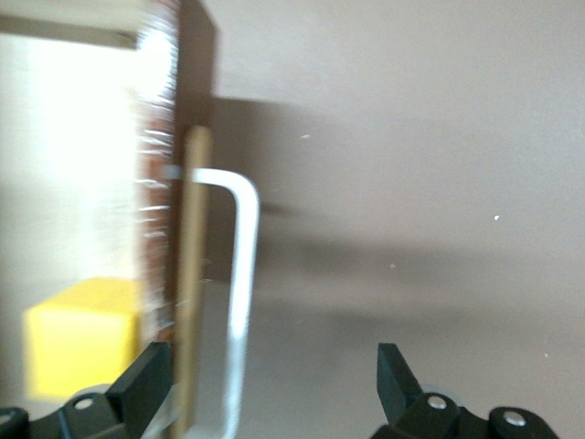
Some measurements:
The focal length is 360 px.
Need to know the nearer one: point (186, 193) or point (265, 71).
A. point (265, 71) B. point (186, 193)
B

how far away is point (186, 193) from point (371, 232)
A. 111mm B. 199mm C. 62mm
B

Please give distance of point (143, 226) from point (301, 204).
A. 189mm B. 281mm C. 418mm
A

Please tell me the depth of point (276, 183) as seen from the camera.
A. 330mm B. 604mm
A

Which has the larger distance to the camera, point (301, 204) or point (143, 226)?
A. point (143, 226) B. point (301, 204)
B

Point (537, 182) is how far from the camera?
A. 676mm B. 1451mm C. 315mm
C

